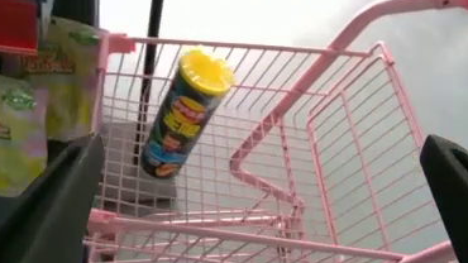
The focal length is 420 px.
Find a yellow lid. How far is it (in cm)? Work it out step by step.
Pixel: (206, 72)
Edges: (179, 61), (232, 85)
Apparent span = sqrt((232 - 179)^2 + (85 - 61)^2) = 58 px
Actual span: about 6.8 cm
Depth = focal length * actual span / apparent span = 420 * 6.8 / 58 = 49.2 cm
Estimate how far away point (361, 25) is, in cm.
67.1
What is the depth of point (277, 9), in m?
2.074
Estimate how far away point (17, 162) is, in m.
0.593
